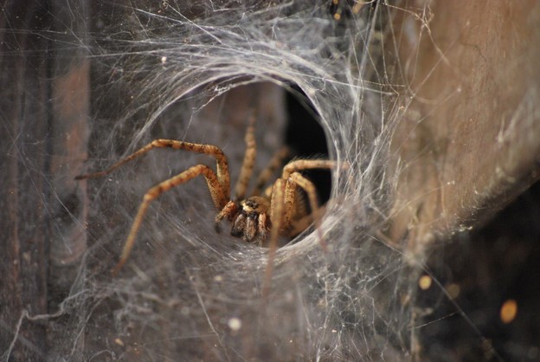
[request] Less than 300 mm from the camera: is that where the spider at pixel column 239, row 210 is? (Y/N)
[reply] Y
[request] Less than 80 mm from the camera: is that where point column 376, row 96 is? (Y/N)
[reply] N
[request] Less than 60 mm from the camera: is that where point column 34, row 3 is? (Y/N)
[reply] N
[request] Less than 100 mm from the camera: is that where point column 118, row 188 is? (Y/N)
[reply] N
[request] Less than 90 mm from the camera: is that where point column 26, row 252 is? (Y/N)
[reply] N
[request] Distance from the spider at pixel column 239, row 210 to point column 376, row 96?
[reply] It comes to 3.1 cm.
